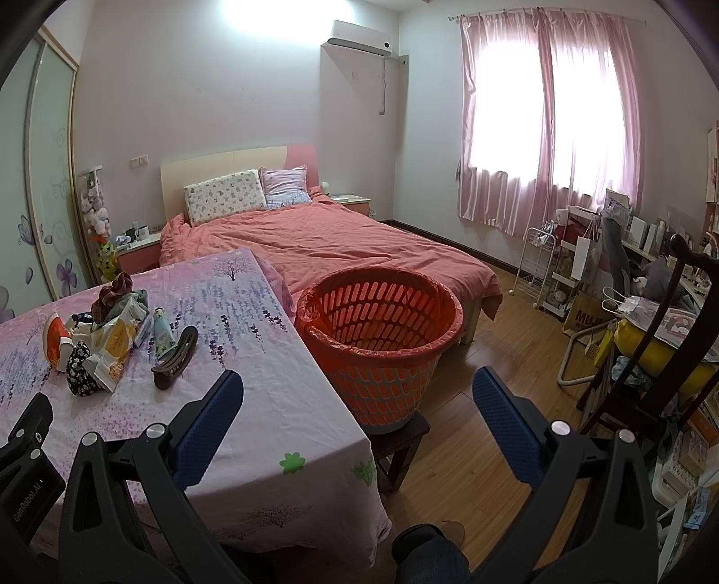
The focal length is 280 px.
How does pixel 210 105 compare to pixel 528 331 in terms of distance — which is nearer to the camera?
pixel 528 331

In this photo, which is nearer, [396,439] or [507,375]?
[396,439]

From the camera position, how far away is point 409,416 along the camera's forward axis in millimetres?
498

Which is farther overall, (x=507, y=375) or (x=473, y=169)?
(x=473, y=169)

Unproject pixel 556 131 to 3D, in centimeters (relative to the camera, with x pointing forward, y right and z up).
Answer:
(150.6, 156.8, 128.2)

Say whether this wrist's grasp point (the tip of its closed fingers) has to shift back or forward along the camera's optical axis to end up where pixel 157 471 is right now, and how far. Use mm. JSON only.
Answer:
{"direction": "back", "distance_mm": 86}

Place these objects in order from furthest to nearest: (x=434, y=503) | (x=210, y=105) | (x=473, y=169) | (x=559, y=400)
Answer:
(x=473, y=169) → (x=210, y=105) → (x=559, y=400) → (x=434, y=503)

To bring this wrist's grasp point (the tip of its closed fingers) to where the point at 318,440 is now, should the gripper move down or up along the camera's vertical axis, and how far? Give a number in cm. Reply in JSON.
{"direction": "down", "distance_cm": 9.7}

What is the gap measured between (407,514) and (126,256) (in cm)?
234.8

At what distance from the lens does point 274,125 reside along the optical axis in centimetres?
215.7

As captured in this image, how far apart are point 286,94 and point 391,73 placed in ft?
4.47

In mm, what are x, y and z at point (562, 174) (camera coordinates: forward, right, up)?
(1607, 1604, 940)

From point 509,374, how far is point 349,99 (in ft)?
9.48

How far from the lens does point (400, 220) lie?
333.6 centimetres

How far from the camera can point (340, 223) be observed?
1.82 meters

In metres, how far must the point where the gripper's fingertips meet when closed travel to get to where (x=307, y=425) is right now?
0.15

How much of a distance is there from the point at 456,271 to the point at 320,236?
81.5 cm

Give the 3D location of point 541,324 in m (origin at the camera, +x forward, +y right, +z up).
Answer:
(1.615, 1.261, -0.214)

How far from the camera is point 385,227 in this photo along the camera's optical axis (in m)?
1.76

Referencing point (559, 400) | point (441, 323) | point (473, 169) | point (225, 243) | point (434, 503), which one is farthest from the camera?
point (473, 169)

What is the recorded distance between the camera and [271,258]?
126.6cm

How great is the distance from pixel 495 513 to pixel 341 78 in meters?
3.49

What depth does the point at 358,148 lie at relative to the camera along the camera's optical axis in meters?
2.77

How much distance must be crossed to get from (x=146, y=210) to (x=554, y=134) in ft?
11.18

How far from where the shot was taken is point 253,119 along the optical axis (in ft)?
6.62

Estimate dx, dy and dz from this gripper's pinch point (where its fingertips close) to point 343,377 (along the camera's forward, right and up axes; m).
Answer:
(0.260, -0.023, -0.085)

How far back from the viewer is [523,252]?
200.6 cm
